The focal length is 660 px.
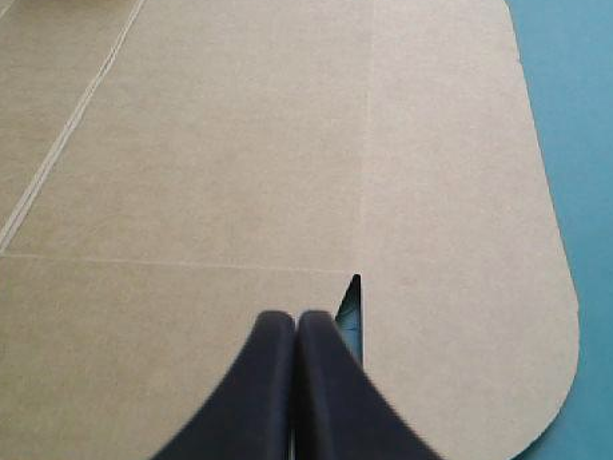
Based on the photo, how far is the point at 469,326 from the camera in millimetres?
281

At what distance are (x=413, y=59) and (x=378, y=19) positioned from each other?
0.165 ft

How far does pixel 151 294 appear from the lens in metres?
0.287

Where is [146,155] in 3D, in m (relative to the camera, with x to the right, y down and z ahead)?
(-0.085, -0.039, 0.346)

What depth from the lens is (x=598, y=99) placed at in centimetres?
40.1

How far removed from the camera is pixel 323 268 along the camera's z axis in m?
0.298

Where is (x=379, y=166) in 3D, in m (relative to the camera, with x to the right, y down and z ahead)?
(0.038, -0.033, 0.342)

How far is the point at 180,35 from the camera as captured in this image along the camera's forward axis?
426 millimetres

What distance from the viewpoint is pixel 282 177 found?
0.336m

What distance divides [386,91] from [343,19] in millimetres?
83

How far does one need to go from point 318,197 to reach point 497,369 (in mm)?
115

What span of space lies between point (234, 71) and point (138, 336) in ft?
0.621

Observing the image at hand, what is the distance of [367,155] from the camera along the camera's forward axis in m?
0.348

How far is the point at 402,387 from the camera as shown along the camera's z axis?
0.262 meters

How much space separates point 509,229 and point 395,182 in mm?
59

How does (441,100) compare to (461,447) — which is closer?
(461,447)

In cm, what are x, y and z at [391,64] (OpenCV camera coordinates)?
(5.3, -10.2, 40.4)

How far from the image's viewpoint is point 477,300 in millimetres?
290

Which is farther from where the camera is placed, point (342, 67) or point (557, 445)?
point (342, 67)

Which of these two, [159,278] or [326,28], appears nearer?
[159,278]

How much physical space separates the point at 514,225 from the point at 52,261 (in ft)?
0.710
